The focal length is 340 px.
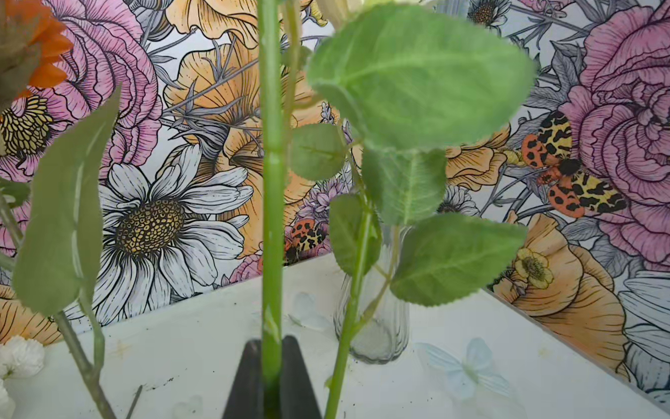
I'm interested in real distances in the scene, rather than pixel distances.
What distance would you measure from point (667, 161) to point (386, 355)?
432 mm

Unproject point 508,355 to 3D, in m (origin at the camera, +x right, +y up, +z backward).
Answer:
(0.235, -0.187, -0.560)

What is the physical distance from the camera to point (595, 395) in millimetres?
528

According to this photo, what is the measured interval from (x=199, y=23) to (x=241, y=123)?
148mm

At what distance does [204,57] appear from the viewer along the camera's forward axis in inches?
17.12

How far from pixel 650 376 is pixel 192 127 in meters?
0.732

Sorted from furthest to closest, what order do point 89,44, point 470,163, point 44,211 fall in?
point 470,163, point 89,44, point 44,211

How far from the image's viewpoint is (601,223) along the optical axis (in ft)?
1.940

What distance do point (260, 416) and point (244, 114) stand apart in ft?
1.595

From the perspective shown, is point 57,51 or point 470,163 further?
point 470,163

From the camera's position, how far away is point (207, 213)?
0.530m

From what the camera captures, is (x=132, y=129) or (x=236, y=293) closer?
(x=132, y=129)

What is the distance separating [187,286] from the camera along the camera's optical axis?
56.2 cm

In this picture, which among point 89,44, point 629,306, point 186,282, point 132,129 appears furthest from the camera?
point 629,306

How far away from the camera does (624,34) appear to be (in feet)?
1.686

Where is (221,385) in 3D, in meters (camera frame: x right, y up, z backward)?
(-0.147, -0.207, -0.436)

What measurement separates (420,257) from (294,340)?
0.065 meters

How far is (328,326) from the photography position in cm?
54.8

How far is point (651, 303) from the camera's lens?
1.889 feet

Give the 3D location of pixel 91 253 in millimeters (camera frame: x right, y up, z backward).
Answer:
(-111, -19, -140)

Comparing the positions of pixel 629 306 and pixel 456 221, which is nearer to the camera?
pixel 456 221

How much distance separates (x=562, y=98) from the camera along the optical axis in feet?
1.913

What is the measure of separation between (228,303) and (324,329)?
0.521ft
